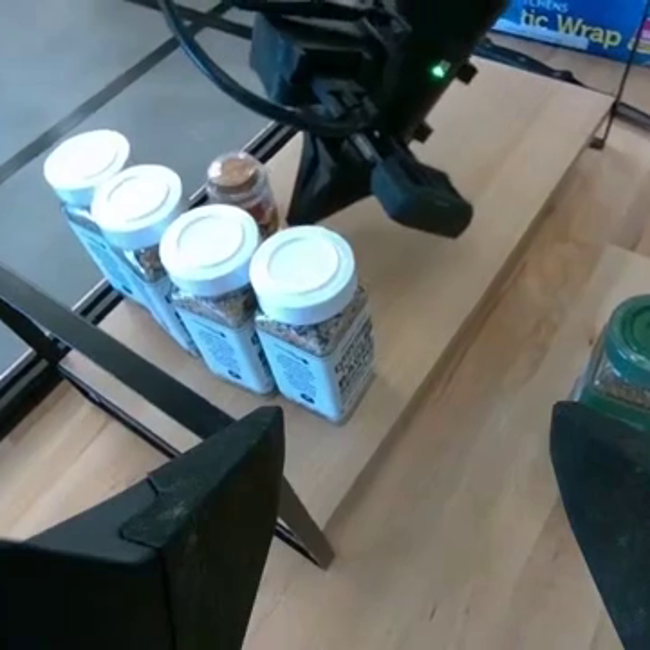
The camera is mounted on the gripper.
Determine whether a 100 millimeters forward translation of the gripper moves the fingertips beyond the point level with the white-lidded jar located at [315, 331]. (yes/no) no
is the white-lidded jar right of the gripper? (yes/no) no
